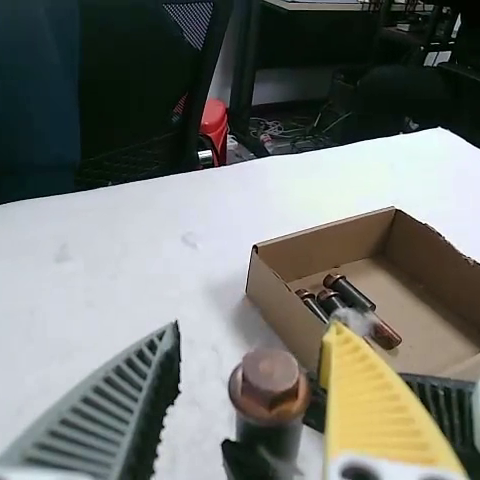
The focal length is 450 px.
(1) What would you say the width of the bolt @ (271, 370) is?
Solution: approx. 0.6 inches
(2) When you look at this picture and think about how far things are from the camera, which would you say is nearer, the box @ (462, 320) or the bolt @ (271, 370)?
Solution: the bolt
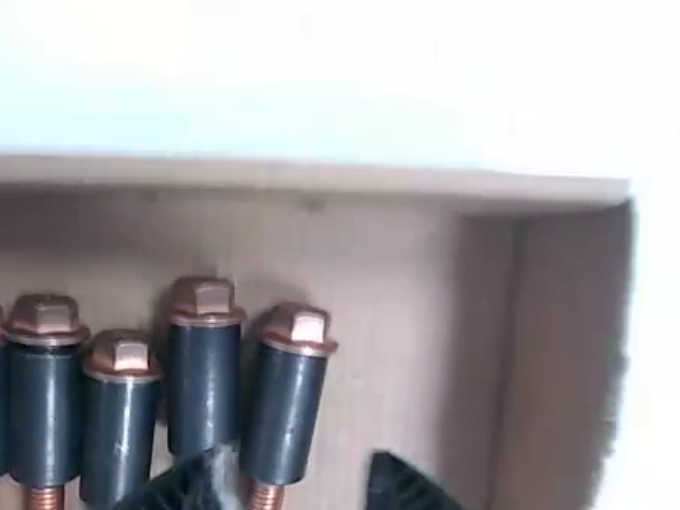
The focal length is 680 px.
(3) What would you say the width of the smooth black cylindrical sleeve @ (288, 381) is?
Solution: approx. 0.7 inches
